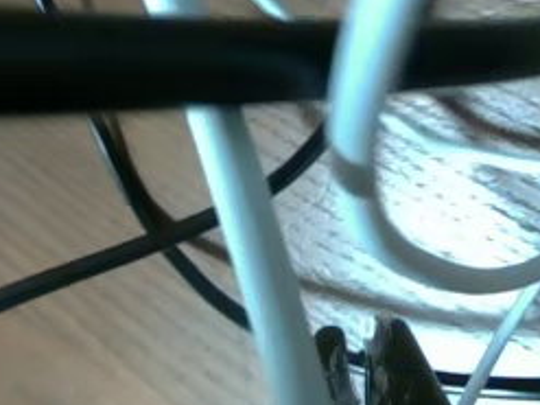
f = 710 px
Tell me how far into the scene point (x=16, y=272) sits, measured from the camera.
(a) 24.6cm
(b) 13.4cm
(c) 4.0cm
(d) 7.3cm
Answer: (a) 24.6cm
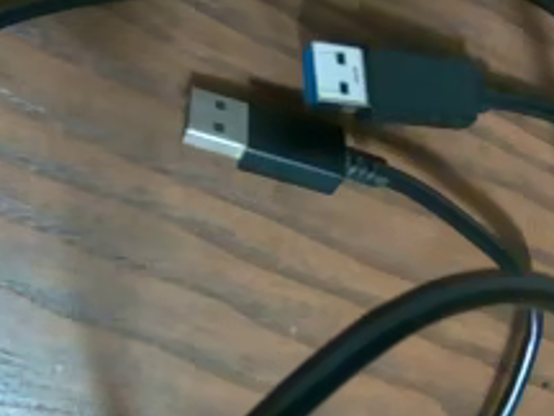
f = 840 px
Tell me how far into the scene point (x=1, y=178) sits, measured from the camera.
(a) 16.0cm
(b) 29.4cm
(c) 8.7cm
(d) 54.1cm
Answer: (a) 16.0cm
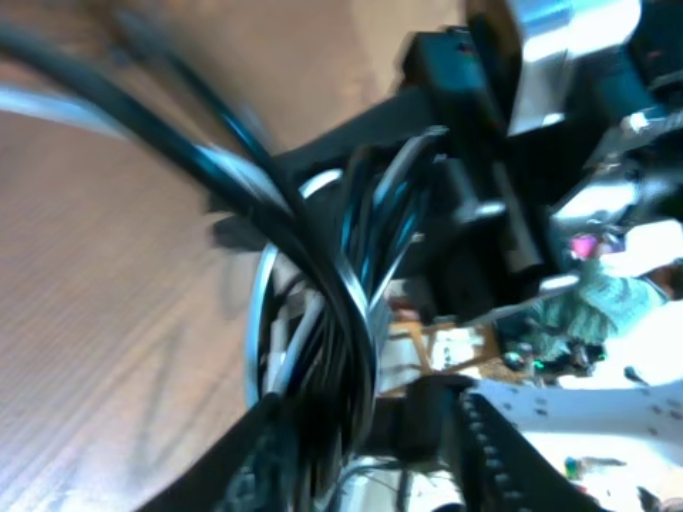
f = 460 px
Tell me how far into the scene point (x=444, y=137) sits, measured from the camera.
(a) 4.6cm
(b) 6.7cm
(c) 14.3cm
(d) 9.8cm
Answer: (c) 14.3cm
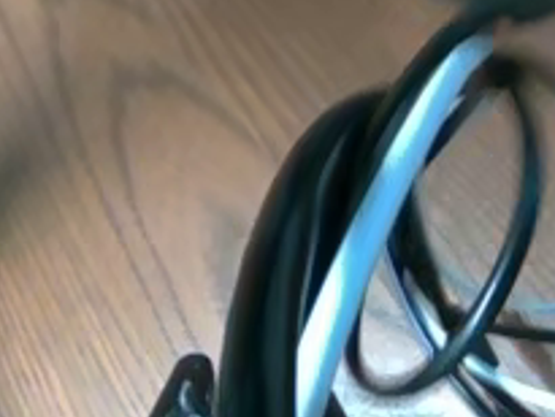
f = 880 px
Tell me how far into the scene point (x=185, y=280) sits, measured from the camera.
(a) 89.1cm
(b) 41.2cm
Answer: (b) 41.2cm
